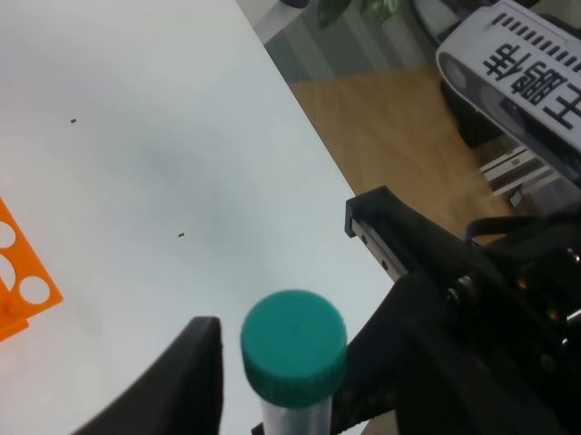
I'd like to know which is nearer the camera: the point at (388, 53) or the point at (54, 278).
the point at (54, 278)
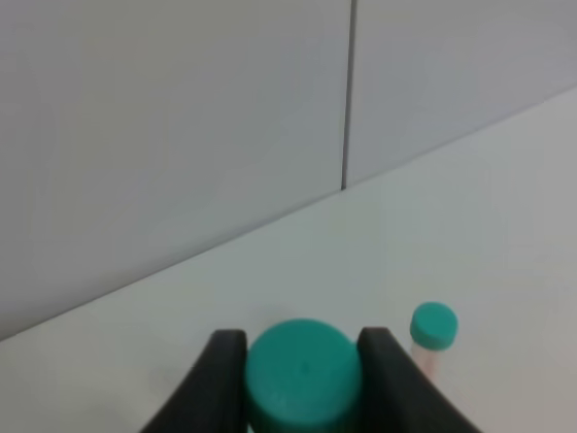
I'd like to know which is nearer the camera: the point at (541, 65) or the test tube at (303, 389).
the test tube at (303, 389)
